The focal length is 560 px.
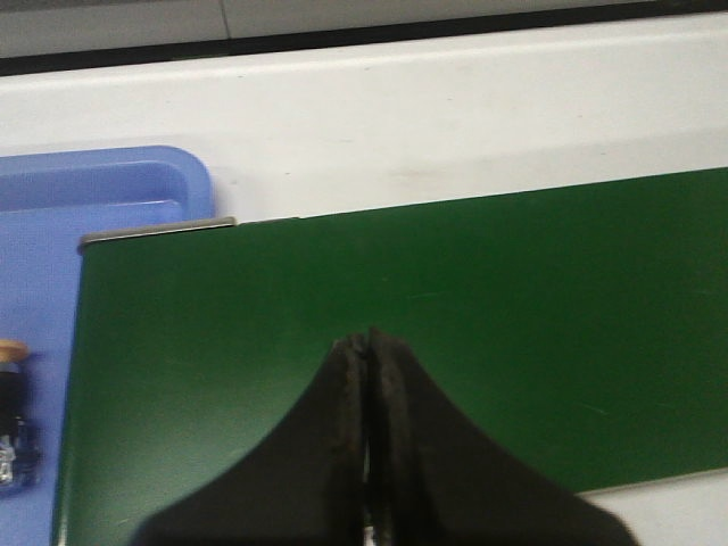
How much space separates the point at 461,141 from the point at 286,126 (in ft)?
0.402

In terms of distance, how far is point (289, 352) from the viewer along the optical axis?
25.6 cm

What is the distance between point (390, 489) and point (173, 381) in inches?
7.72

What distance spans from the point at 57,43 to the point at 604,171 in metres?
0.389

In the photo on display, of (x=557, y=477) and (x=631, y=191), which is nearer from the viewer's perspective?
(x=557, y=477)

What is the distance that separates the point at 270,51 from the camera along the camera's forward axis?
0.430 metres

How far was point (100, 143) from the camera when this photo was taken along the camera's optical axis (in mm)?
382

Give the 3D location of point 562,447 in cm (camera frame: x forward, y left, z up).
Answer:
(24.1, -8.5, -8.6)

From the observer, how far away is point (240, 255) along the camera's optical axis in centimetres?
27.5

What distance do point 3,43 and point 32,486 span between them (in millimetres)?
294

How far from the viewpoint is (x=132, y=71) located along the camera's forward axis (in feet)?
1.348

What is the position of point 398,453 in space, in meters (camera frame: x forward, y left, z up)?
(0.075, -0.004, -0.027)

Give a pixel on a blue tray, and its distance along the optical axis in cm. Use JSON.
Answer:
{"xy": [102, 198], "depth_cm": 35.7}

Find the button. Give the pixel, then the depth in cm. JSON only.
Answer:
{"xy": [10, 411], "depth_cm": 28.1}

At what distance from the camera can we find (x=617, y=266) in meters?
0.278

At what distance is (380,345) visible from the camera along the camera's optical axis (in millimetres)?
107

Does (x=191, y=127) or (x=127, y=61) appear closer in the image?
(x=191, y=127)

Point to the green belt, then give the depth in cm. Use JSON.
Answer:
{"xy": [431, 308], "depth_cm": 26.6}

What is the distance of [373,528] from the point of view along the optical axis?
0.091m
